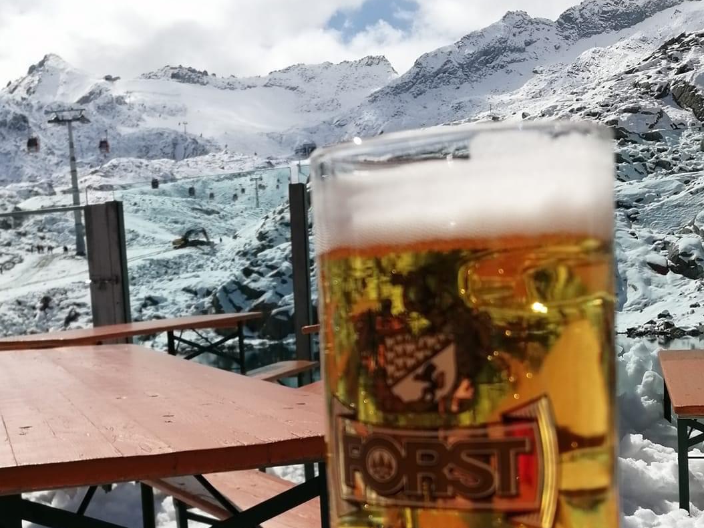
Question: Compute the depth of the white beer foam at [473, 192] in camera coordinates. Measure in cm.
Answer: About 30.9 centimetres.

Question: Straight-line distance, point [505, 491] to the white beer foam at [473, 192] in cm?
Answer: Looks like 6.9 centimetres.

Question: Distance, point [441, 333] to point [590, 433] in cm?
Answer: Approximately 4.3 centimetres.

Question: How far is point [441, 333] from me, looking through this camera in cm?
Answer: The camera is 30.8 centimetres from point [441, 333].

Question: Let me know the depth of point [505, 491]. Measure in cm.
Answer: Roughly 30.6 centimetres.

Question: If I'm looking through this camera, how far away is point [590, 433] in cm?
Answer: Estimated at 31.4 centimetres.

